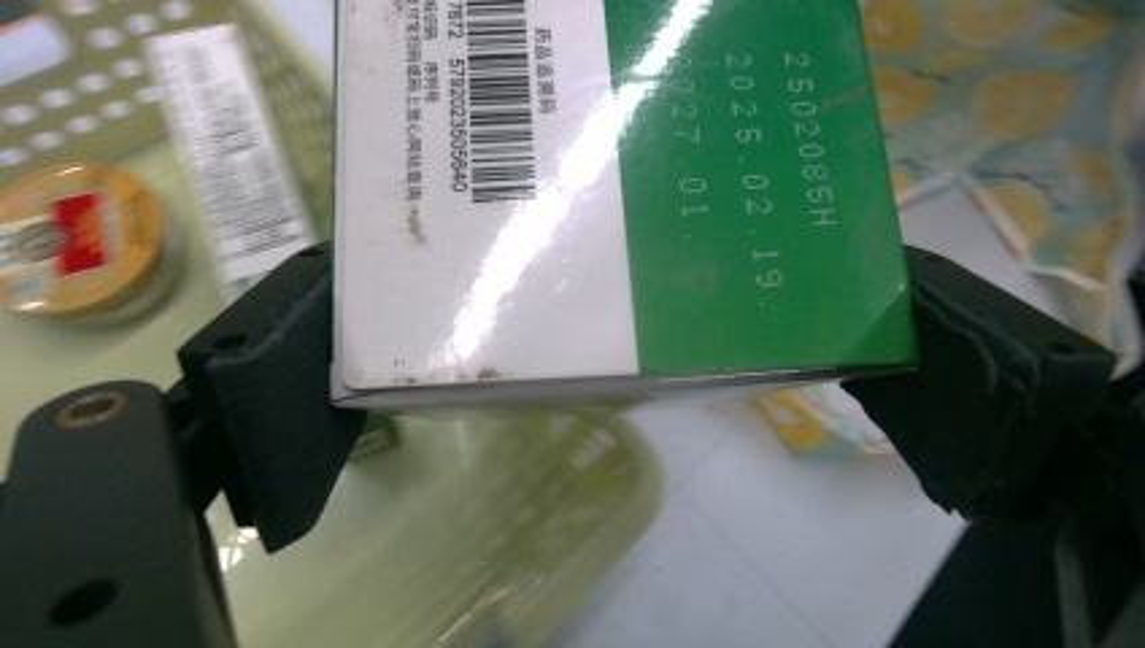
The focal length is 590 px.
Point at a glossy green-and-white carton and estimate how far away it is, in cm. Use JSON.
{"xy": [608, 190], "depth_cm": 7.3}
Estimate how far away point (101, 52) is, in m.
0.243
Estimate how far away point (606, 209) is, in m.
0.072
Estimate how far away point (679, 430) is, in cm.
27.1
